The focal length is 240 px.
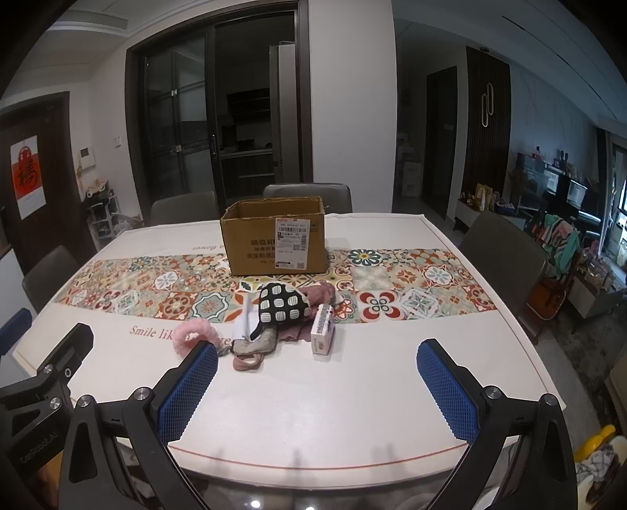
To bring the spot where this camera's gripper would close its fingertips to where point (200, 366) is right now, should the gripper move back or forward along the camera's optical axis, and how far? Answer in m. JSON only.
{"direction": "back", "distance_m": 0.038}

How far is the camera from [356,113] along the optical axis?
53.79 inches

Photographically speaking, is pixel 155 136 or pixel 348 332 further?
pixel 155 136

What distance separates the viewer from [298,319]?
410 mm

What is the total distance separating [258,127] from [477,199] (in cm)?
329.9

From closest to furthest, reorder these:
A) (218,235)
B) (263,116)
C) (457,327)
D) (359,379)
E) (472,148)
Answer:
(359,379) → (457,327) → (218,235) → (472,148) → (263,116)

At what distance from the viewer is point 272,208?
632mm

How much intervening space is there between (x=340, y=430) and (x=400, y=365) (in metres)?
0.147

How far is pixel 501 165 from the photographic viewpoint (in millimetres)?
2079

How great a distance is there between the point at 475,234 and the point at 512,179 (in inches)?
99.79

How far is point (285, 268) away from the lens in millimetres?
571

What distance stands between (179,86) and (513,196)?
3.641 meters

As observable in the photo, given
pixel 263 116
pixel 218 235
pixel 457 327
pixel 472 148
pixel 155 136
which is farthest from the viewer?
pixel 263 116

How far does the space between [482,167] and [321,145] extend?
2.019 m

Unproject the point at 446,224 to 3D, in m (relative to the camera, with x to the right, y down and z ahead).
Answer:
(1.623, -0.569, 2.679)

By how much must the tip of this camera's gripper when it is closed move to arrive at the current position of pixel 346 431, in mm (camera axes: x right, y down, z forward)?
(38, 179, 142)

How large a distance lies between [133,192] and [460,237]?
3384 mm

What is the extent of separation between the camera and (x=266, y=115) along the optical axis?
3145 millimetres

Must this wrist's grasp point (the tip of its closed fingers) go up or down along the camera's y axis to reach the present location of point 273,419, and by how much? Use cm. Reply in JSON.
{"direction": "down", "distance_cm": 17.1}

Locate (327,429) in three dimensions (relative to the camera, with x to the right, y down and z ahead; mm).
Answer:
(13, 214, 275)

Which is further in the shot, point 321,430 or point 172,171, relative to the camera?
point 172,171

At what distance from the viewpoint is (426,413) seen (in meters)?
0.279

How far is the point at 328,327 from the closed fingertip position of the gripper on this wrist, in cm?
25.1

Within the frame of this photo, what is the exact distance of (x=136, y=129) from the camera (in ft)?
4.461

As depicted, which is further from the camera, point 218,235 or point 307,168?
point 307,168

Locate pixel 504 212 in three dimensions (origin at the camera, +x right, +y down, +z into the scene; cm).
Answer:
(211.7, -65.0, 206.2)

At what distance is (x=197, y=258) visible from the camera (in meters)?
0.670
